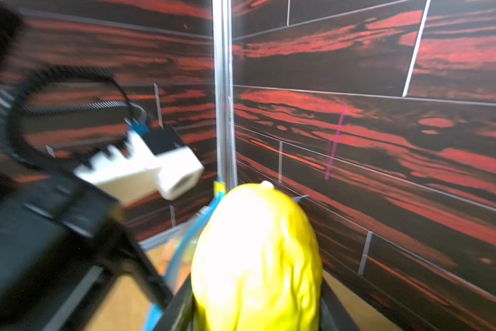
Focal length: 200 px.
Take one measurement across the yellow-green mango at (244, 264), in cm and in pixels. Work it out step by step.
Real span: about 5.1 cm
Opposite edges: (191, 264), (322, 264)
Span in pixels = 322 - 191 = 131 px
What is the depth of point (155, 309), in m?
0.404
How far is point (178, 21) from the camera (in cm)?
51.1
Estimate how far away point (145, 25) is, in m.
0.471
